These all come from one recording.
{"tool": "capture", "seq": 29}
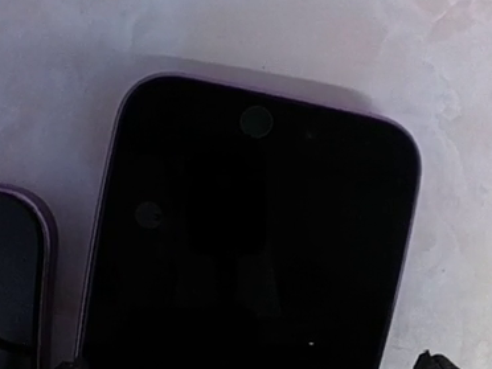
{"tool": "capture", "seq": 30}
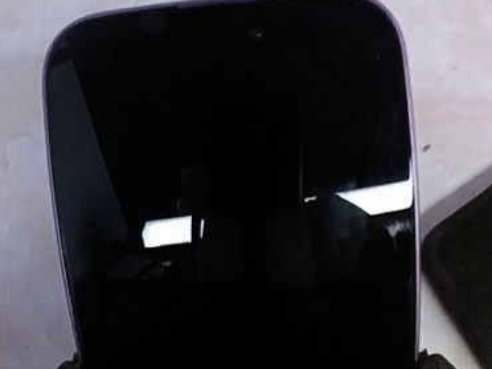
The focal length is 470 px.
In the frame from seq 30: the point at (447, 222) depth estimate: 176 mm
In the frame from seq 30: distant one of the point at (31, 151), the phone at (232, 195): The point at (31, 151)
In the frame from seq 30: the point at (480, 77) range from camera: 202 mm
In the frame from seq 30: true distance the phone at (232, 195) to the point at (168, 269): 19 mm
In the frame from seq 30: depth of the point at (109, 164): 86 mm
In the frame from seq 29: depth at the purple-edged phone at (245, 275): 105 mm
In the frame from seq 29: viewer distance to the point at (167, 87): 101 mm
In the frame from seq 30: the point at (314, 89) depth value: 83 mm
